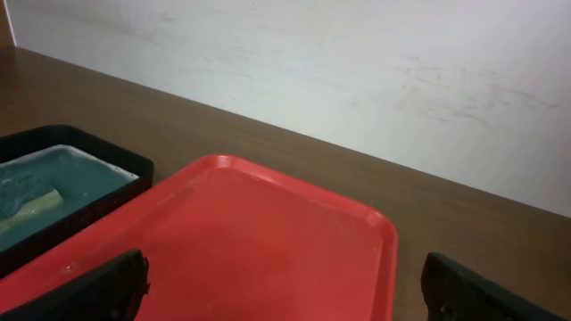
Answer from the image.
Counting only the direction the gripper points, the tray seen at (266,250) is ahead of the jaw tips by 18.6 cm.
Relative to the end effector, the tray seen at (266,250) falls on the left.
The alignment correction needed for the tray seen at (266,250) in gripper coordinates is 2.0 cm left and 16.0 cm down.
